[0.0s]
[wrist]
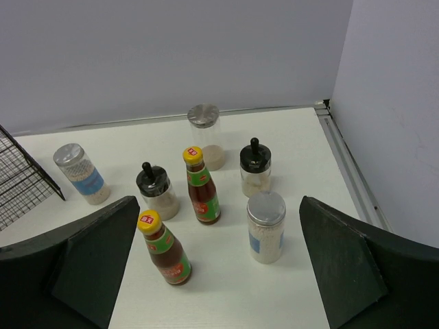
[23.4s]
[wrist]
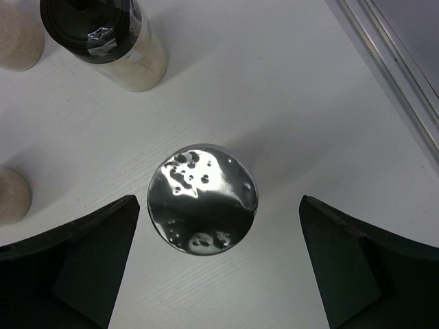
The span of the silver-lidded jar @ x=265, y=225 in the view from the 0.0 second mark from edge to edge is 5.5 cm.
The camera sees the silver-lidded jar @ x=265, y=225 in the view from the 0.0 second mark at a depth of 39.2 cm.
